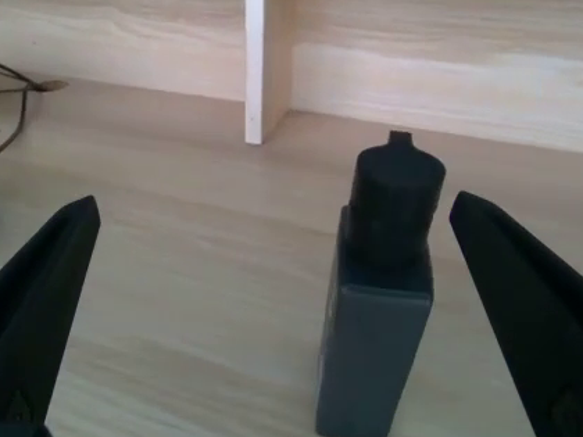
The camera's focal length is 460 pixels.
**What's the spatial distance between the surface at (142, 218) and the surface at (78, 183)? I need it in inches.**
3.6 inches

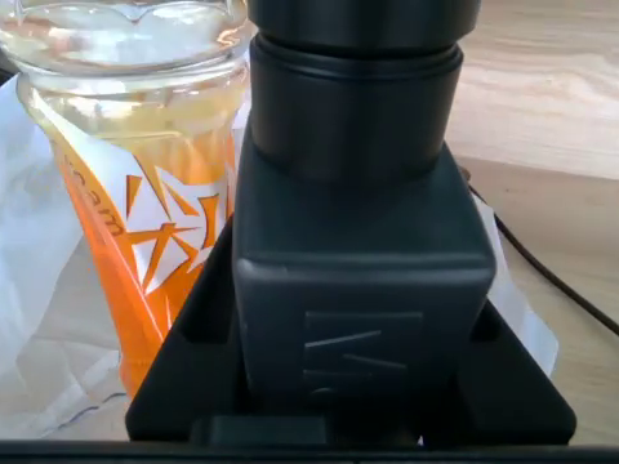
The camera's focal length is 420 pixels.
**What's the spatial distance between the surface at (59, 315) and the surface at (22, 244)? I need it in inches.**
1.7 inches

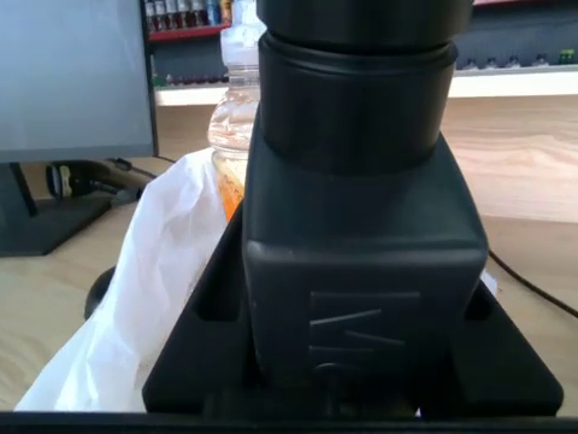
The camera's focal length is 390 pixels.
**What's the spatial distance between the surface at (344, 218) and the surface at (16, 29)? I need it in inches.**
22.0 inches

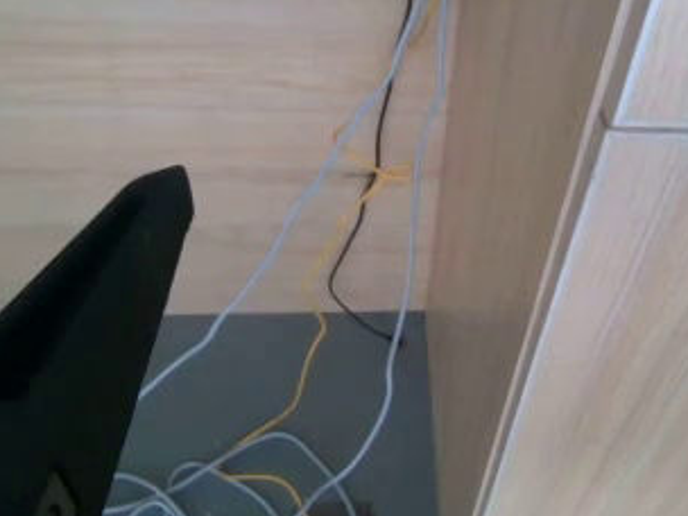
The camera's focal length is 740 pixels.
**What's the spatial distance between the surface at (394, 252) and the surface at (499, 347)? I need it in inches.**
22.7 inches

